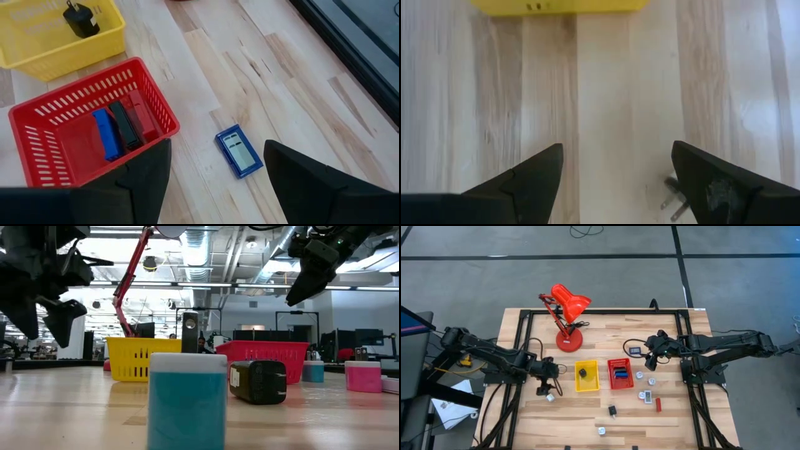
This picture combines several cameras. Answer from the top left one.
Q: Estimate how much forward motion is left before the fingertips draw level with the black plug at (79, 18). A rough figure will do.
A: 23 cm
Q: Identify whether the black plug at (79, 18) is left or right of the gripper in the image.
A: left
